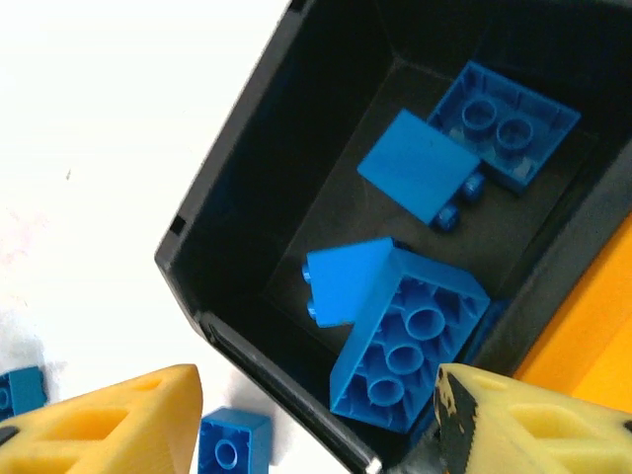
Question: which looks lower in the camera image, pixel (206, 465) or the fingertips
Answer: In the camera image, pixel (206, 465) appears lower than the fingertips.

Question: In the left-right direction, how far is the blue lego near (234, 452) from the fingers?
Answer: 4.1 cm to the left.

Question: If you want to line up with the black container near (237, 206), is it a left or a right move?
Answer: My answer: left.

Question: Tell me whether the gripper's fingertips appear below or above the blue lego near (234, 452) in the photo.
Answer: The gripper's fingertips appear above the blue lego near (234, 452) in the photo.

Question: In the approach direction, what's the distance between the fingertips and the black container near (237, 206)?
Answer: Looks like 7.9 cm.

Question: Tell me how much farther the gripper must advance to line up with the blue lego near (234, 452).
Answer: About 6.0 cm, forward only.

